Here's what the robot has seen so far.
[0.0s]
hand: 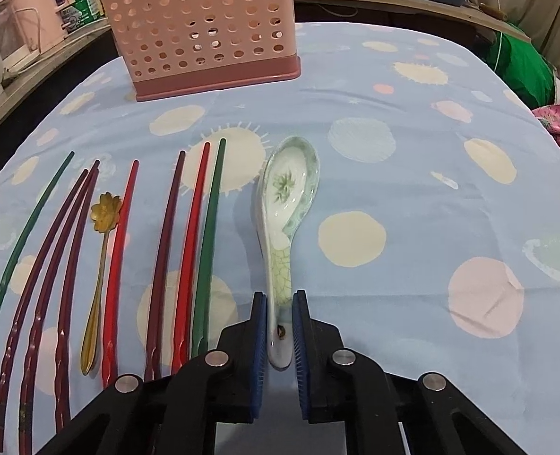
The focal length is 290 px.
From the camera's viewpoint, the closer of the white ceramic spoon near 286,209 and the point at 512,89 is the white ceramic spoon near 286,209.
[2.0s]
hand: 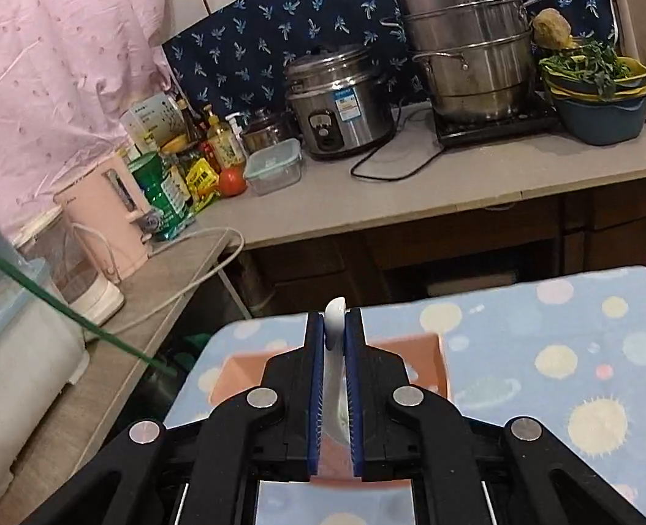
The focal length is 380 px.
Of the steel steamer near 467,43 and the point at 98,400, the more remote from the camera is the steel steamer near 467,43.
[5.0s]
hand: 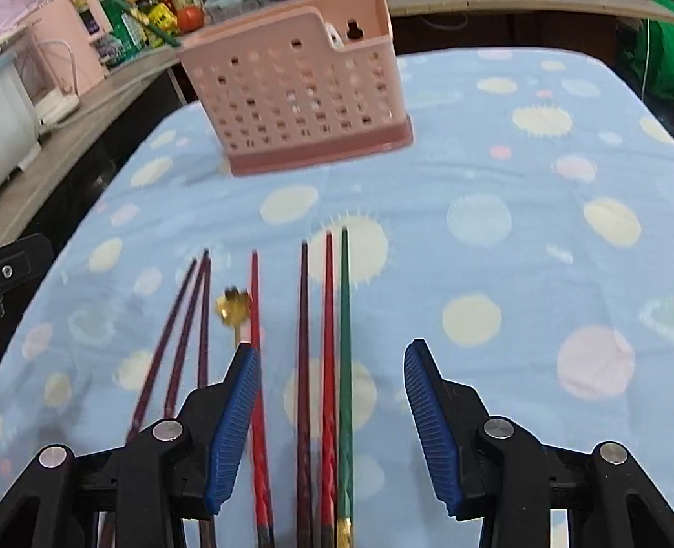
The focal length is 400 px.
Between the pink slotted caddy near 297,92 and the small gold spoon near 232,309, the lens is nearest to the small gold spoon.
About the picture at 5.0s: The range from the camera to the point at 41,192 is 400 mm.
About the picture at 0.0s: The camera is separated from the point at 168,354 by 121 mm.
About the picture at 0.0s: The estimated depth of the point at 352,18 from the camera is 605 mm.
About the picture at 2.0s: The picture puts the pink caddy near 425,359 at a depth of 285 mm.
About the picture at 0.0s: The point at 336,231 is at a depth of 152 mm.
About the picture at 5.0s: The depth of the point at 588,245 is 234 mm.
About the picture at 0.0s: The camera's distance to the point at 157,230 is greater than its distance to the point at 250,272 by 22 mm.
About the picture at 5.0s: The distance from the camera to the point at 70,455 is 64 mm.
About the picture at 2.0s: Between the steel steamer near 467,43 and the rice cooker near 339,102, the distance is 337 mm.
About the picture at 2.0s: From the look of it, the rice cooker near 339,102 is 842 mm from the camera.
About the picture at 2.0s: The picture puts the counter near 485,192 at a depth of 603 mm.
